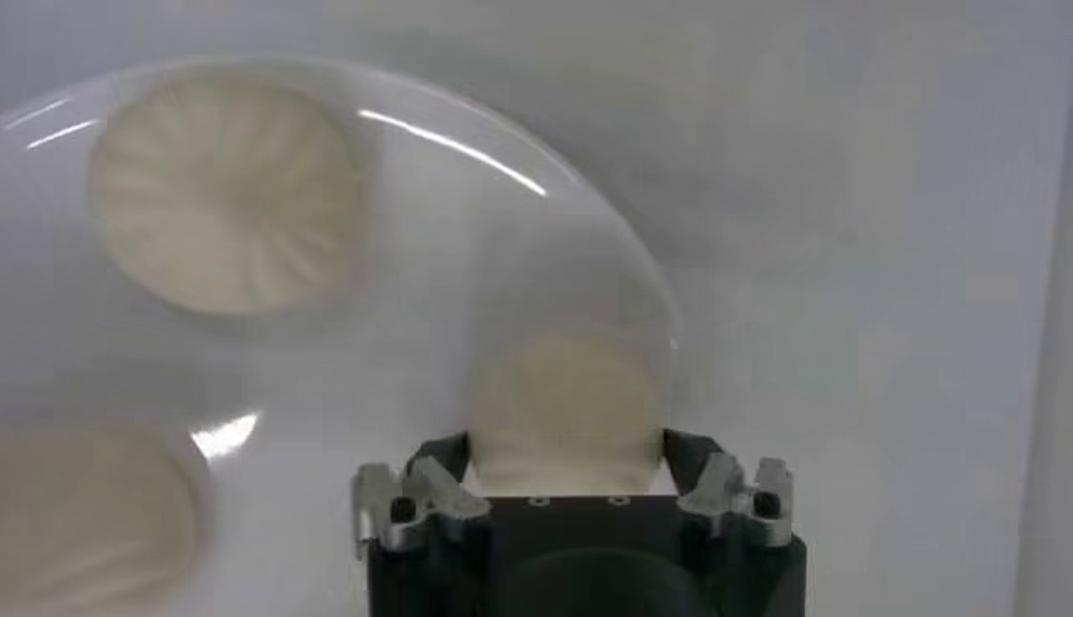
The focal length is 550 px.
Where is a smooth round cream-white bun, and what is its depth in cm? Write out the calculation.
Position in the image: (225, 186)
Edges: (222, 72), (222, 312)
Size in the image = 312 - 72 = 240 px
Real size ≈ 8.0 cm
Depth = focal length · real size / size in the image = 550 · 8.0 / 240 = 18.3 cm
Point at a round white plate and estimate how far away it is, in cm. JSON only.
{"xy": [311, 391], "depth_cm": 21.1}
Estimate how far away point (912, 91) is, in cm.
28.0
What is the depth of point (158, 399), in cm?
19.7
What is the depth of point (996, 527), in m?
0.299
